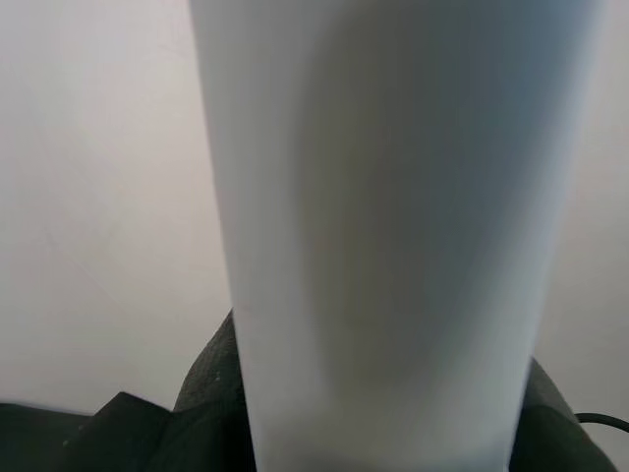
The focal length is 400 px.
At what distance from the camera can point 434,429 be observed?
0.07 m

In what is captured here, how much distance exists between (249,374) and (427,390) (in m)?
0.03

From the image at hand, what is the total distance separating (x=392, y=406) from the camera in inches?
2.58

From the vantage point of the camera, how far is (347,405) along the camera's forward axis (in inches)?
2.60

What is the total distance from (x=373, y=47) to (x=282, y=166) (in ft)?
0.07

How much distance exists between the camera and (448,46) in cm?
5.0

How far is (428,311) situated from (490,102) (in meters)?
0.03

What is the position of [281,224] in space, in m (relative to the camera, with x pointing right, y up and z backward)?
(-0.006, 0.002, -0.061)

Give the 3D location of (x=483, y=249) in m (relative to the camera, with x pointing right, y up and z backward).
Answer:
(0.025, -0.002, -0.061)

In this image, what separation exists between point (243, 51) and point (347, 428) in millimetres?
117

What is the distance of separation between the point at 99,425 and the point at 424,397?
51 millimetres

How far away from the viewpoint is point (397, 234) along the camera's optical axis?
0.185 ft

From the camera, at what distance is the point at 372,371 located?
0.209 feet

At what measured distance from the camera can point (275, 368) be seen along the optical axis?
0.226 ft

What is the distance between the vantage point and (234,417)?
69mm

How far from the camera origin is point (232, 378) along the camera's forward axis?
0.07 m

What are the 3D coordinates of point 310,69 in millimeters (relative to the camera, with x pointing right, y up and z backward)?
(-1, 22, -52)

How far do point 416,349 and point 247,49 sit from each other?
0.168 feet
